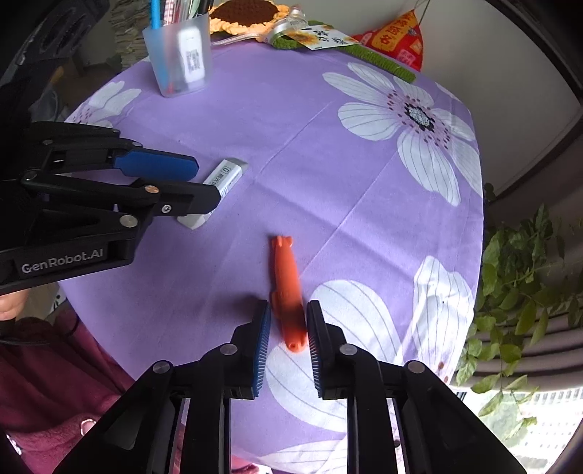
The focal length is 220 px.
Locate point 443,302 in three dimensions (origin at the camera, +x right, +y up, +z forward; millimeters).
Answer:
(115, -40, 137)

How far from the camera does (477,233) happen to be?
164 millimetres

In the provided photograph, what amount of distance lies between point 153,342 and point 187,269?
5.3cm

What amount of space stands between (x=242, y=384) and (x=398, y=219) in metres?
0.15

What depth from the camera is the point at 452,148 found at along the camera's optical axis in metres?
0.20

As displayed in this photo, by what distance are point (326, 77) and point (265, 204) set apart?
0.21m

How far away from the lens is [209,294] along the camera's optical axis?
0.414 ft

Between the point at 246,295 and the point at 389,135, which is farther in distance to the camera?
the point at 389,135

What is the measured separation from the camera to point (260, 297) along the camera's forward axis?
129 millimetres

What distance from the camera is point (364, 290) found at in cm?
13.5

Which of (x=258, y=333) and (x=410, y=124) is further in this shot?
(x=410, y=124)

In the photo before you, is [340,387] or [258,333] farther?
[258,333]

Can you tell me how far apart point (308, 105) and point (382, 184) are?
11.2cm

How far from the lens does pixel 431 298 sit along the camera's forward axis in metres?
0.14

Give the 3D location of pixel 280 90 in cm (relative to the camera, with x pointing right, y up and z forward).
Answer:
(-1.0, 17.1, 19.9)

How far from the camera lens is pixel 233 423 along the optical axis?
10.1 centimetres

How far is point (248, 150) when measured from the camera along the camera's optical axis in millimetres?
164

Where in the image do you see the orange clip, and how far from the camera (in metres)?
(286, 288), 0.126 metres
